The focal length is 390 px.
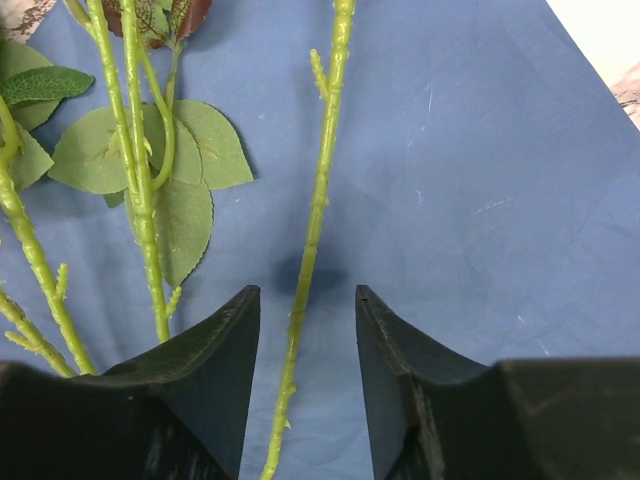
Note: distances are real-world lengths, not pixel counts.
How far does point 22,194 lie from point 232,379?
0.415ft

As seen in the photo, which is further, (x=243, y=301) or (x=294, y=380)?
(x=294, y=380)

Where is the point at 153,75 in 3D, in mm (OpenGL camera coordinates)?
(-59, 59, -137)

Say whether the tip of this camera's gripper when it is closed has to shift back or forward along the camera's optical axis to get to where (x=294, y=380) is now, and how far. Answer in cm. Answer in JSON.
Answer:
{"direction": "forward", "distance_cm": 3.1}

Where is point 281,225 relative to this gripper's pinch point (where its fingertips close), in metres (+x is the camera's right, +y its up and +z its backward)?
(-0.011, 0.026, -0.010)

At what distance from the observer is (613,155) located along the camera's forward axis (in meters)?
0.149

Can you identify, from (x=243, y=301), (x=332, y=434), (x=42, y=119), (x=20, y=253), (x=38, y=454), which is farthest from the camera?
(x=332, y=434)

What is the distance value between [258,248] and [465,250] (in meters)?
0.085

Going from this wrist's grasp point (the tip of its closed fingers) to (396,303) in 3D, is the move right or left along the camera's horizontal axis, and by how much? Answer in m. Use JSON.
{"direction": "right", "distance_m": 0.038}

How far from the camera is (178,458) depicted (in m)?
0.067

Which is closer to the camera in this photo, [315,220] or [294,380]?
[315,220]

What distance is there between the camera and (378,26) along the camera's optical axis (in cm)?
13.7

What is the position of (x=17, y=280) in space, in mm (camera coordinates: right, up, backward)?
(-133, -17, -169)

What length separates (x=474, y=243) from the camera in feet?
0.524

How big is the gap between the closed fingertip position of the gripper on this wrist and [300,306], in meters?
0.011

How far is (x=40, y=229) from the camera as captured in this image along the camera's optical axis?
0.530 feet

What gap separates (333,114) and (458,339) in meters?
0.111

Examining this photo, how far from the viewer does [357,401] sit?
0.183m

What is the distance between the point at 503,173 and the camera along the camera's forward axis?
0.151m

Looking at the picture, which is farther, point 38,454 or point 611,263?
point 611,263

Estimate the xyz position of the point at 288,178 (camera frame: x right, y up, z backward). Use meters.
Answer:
(-0.013, 0.025, -0.153)

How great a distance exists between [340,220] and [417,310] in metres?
0.052

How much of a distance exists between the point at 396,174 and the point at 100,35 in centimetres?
11.1

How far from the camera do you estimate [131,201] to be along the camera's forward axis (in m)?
0.157

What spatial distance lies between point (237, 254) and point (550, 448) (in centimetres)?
14.4

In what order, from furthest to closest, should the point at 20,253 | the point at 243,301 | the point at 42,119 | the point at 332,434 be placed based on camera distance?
1. the point at 332,434
2. the point at 20,253
3. the point at 42,119
4. the point at 243,301

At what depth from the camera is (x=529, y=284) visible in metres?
0.165
